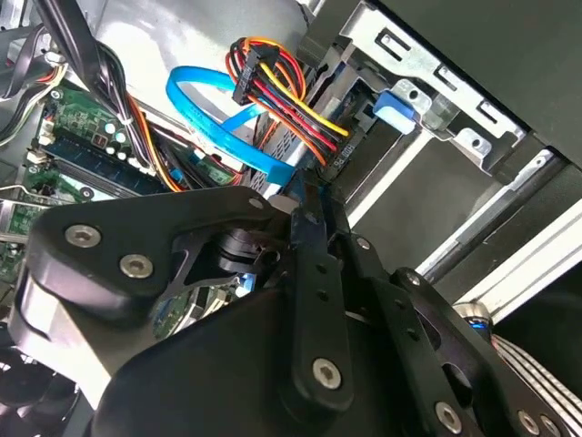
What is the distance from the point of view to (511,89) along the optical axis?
12.1 centimetres

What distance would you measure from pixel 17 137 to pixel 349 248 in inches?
11.96

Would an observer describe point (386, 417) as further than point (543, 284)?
No

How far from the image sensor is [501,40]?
4.45 inches

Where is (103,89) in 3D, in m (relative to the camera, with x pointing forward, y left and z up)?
(0.208, 0.108, 0.074)

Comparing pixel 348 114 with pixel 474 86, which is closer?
pixel 474 86

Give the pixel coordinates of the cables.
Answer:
(272, 90)

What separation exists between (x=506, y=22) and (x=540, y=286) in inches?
16.31

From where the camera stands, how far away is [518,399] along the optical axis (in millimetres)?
84

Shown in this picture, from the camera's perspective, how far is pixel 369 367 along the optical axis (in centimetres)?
7.8

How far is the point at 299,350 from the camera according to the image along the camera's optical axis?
0.211ft

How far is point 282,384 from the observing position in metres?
0.06

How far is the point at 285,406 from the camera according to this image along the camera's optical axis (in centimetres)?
6.2

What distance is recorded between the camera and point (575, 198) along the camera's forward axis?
146mm

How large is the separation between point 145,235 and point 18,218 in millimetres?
320

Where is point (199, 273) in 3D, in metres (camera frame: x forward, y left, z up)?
(0.103, 0.026, -0.016)

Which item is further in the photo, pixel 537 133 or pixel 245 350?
pixel 537 133
